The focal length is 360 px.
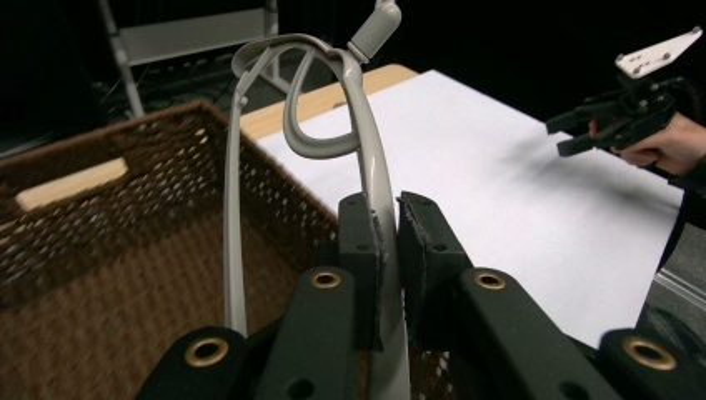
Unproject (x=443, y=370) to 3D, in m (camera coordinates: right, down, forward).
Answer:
(0.060, 0.113, 0.238)

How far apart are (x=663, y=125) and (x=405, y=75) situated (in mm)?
495

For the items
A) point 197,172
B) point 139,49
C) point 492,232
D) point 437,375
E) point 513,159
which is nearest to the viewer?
point 437,375

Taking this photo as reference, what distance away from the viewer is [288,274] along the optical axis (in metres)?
0.36

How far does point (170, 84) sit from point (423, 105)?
173.5 centimetres

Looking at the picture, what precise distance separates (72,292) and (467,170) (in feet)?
1.64

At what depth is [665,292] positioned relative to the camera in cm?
132.5

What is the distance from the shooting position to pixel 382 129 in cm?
60.7

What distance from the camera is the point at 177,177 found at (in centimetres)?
38.8

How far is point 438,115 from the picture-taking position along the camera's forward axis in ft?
2.16

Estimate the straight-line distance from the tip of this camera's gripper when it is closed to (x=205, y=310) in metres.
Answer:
0.27

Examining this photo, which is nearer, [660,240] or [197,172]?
[197,172]

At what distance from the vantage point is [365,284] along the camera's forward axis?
0.08m

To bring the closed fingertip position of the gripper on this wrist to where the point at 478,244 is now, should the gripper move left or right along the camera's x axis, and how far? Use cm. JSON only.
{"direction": "right", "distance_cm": 14.5}

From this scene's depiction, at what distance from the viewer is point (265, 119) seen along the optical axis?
62.1 cm

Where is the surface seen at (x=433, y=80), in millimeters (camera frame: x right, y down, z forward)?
(170, -253, 763)

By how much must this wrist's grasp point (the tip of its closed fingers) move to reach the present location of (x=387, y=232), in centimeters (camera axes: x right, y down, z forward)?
(0.0, 0.2, -1.2)

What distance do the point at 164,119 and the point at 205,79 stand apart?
74.33 inches

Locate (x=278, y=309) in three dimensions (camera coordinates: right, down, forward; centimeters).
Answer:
(-6.9, 10.1, 33.7)

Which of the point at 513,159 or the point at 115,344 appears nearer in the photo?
the point at 115,344

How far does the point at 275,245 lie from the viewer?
0.38 metres

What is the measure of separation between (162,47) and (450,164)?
1.56 metres

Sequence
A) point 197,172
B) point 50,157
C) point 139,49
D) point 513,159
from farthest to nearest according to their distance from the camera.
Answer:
point 139,49 > point 513,159 > point 197,172 > point 50,157

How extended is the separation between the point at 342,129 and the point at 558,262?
0.36m

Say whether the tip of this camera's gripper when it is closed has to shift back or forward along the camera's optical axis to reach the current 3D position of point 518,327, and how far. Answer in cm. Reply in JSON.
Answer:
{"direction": "back", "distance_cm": 5.4}

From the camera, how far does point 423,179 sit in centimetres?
52.3

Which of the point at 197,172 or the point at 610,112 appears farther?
the point at 610,112
